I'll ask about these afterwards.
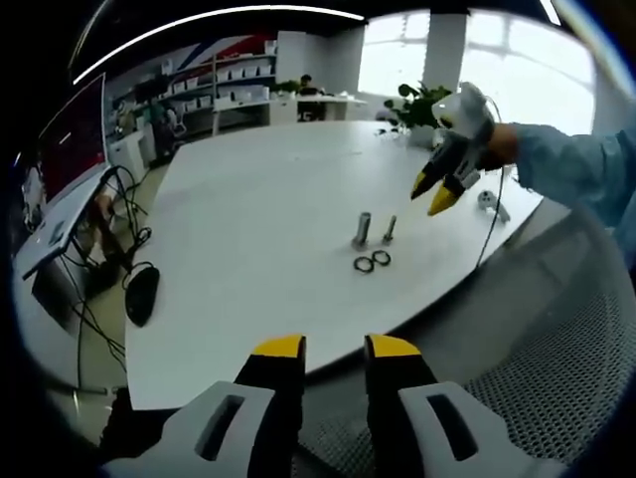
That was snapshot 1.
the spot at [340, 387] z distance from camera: 8.1 inches.
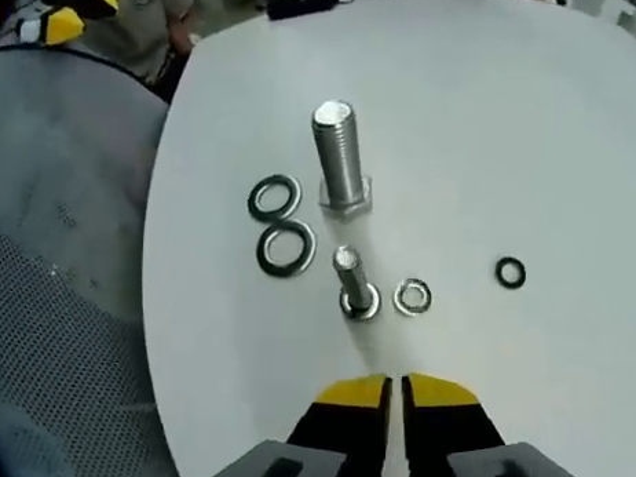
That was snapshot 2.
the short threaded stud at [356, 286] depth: 4.2 inches.
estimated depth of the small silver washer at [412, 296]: 5.5 inches.
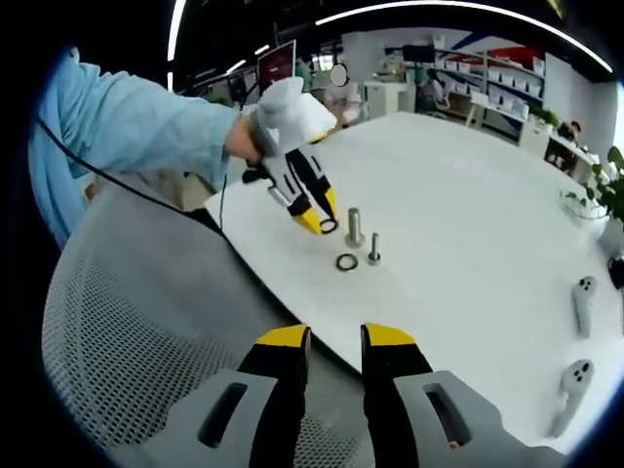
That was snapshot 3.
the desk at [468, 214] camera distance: 14.1 inches.
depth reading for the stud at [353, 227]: 12.6 inches.
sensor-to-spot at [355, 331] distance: 9.5 inches.
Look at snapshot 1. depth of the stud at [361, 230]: 13.8 inches.
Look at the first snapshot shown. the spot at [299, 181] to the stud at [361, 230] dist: 10.7 inches.
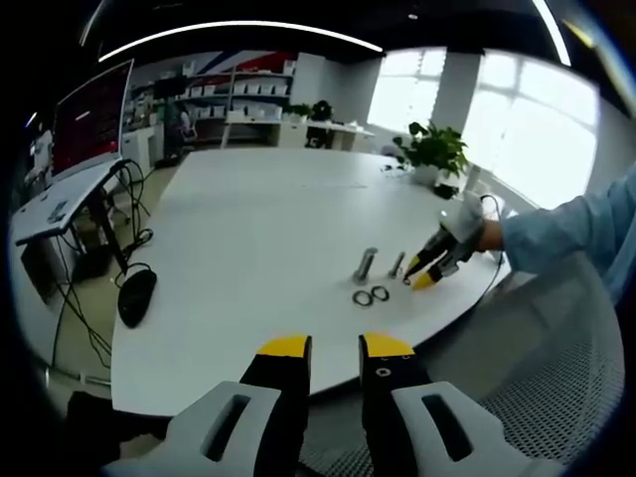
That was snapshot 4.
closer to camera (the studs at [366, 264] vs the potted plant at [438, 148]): The studs.
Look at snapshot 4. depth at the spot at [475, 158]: 87.3 inches.
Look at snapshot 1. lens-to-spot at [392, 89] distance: 115.5 inches.
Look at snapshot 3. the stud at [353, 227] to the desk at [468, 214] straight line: 10.3 inches.
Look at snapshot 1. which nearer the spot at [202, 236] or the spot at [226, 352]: The spot at [226, 352].
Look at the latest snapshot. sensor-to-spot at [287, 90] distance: 160.0 inches.
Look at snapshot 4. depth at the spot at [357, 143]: 130.3 inches.
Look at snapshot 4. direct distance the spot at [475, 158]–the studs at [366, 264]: 115.2 inches.
